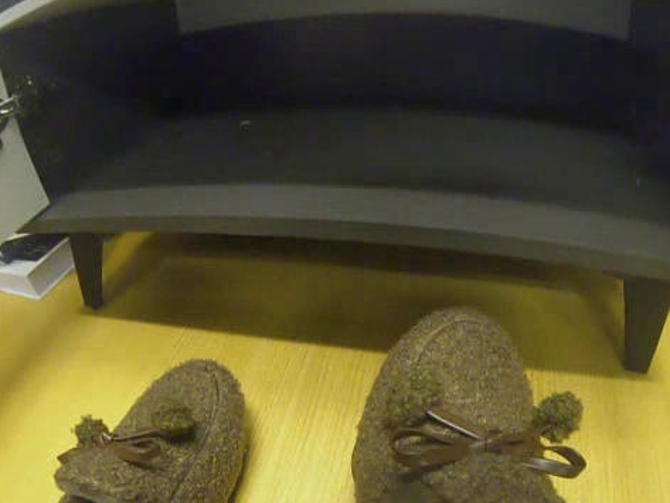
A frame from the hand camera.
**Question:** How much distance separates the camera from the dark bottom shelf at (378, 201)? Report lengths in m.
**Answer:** 0.248 meters

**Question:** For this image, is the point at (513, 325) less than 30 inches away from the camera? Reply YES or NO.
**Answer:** YES

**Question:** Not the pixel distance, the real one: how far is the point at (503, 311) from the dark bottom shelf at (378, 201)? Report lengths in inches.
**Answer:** 6.0 inches

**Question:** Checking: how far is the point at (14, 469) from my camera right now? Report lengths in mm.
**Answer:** 227 millimeters

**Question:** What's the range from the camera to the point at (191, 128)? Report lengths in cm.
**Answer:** 41.8 centimeters

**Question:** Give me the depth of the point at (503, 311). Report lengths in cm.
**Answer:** 32.5 centimeters

